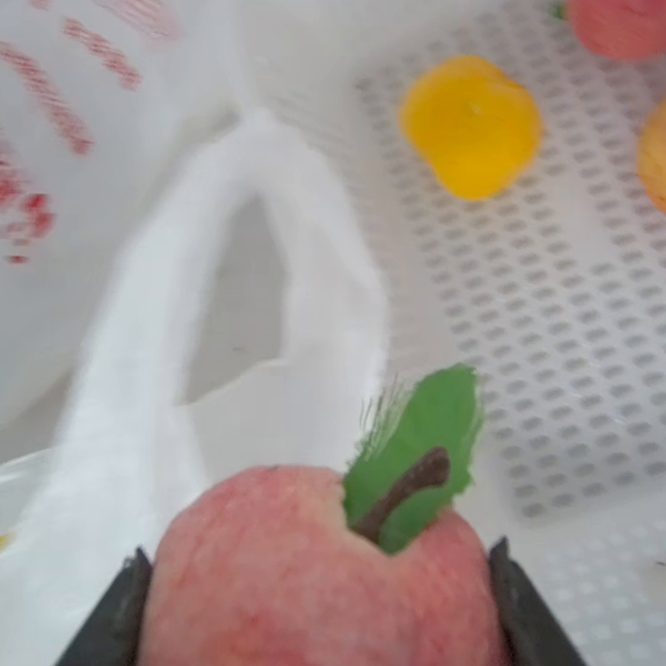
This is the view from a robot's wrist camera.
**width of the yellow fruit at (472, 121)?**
57 mm

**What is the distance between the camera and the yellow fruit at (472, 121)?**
299 mm

